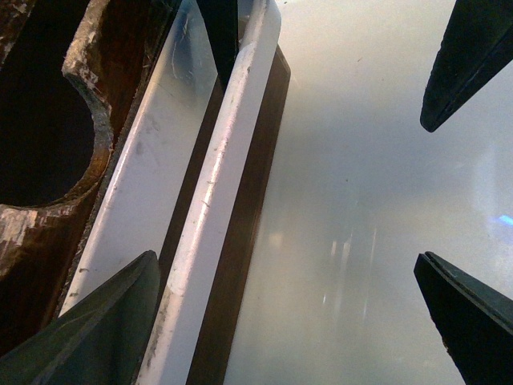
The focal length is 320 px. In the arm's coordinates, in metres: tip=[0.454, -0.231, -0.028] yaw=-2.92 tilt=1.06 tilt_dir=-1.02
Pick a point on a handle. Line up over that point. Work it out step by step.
Handle: pixel (216, 177)
Going straight down, the gripper lands at: (370, 312)
Gap right in the image ≈ -0.013 m
Gap up in the image ≈ 0.024 m
Image right, in the arm's axes = (cos(yaw), sin(yaw)) = (cos(-2.92), sin(-2.92)) = (-0.976, -0.220)
Image up, in the arm's axes = (-sin(yaw), cos(yaw)) = (0.220, -0.976)
Move = gap right × image right + gap up × image up = -0.013 × (-0.976, -0.220) + 0.024 × (0.220, -0.976) = (0.018, -0.021) m
Goal = tip + move = (0.454, -0.231) + (0.018, -0.021) = (0.472, -0.252) m
Distance to move = √(0.018² + (-0.021)²) = 0.028 m
Lined up to begin with (within 0.02 m)? 0.028 ≥ 0.02, so no
